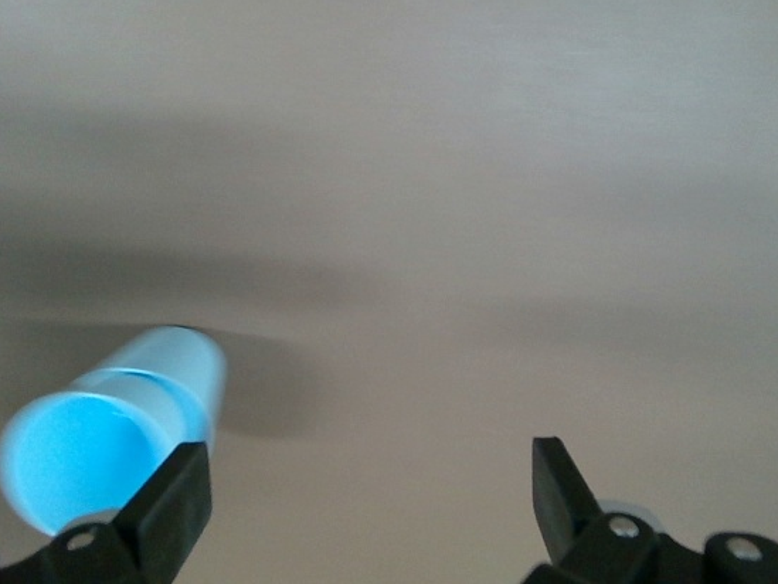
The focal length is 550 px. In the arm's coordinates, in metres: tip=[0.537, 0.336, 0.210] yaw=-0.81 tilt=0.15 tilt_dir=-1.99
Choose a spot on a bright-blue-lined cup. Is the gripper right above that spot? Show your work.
Bright-blue-lined cup: pixel (84, 445)
Going straight down, the gripper lands at: (372, 255)
Offset right in the image ≈ -0.154 m
Offset up in the image ≈ -0.072 m
Image right, in the arm's axes = (cos(yaw), sin(yaw)) = (cos(-0.81), sin(-0.81)) = (0.689, -0.724)
Image up, in the arm's axes = (-sin(yaw), cos(yaw)) = (0.724, 0.689)
Move = offset right × image right + offset up × image up = -0.154 × (0.689, -0.724) + (-0.072) × (0.724, 0.689) = (-0.158, 0.062) m
Target = tip + move = (0.537, 0.336) + (-0.158, 0.062) = (0.379, 0.398) m
Distance to move = √((-0.158)² + 0.062²) = 0.170 m
Lined up (within 0.02 m)? 0.170 ≥ 0.02, so no
